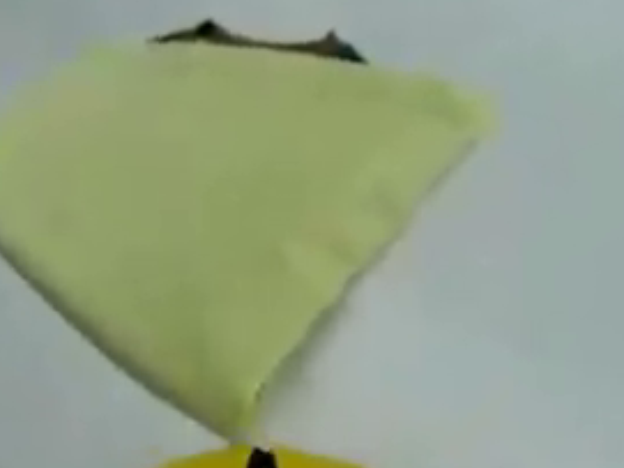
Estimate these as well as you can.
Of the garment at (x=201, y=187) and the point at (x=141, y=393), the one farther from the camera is the garment at (x=201, y=187).
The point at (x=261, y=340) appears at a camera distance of 0.163 meters.
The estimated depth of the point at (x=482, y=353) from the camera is 0.151 meters.
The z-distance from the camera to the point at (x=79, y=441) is 0.150 meters.
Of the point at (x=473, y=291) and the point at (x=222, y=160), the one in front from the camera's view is the point at (x=473, y=291).
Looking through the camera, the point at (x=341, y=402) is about 0.149 meters away.
